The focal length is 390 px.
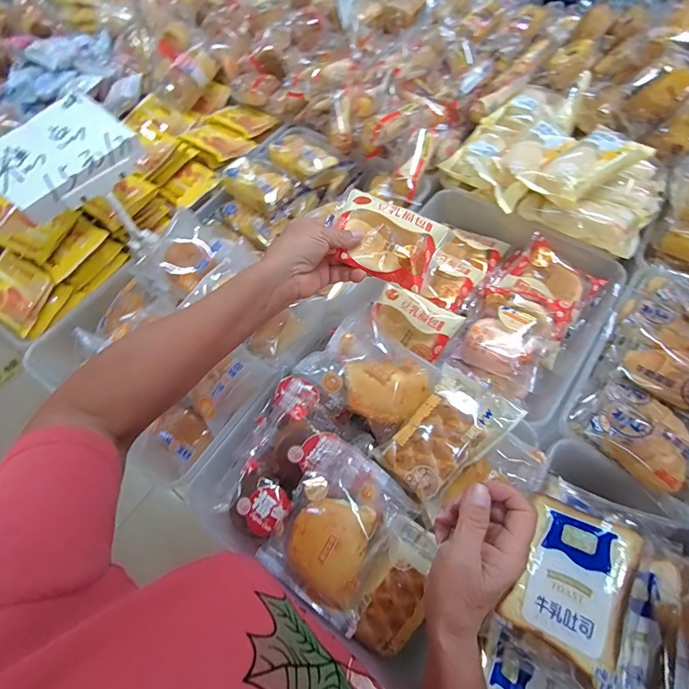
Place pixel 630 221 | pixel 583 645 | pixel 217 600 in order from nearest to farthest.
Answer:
pixel 217 600, pixel 583 645, pixel 630 221

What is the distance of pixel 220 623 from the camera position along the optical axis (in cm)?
23.8

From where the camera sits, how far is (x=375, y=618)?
34.5cm

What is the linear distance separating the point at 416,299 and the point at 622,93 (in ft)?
1.214

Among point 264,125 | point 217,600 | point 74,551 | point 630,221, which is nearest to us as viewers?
point 74,551

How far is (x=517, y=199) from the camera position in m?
0.522

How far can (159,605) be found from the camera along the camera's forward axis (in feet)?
0.737

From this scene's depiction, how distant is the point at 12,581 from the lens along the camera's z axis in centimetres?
19.1

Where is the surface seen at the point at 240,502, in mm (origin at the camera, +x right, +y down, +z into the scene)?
(-104, 158, 385)

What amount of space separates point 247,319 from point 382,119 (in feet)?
1.232

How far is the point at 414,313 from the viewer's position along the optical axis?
499 millimetres

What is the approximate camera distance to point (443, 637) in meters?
0.261

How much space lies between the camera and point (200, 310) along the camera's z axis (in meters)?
0.317

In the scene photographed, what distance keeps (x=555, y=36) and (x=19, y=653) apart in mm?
892

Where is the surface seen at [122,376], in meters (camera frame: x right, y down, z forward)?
(-0.167, 0.024, 0.292)

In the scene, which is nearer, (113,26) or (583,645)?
(583,645)

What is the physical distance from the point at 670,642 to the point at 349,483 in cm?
26.6

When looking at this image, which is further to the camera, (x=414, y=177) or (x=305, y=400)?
(x=414, y=177)

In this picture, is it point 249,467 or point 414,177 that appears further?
point 414,177

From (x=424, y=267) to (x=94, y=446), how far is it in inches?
12.51

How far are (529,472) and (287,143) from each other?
556mm

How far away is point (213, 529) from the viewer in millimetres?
395

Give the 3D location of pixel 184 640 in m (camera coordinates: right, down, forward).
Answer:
(-0.089, 0.164, 0.214)
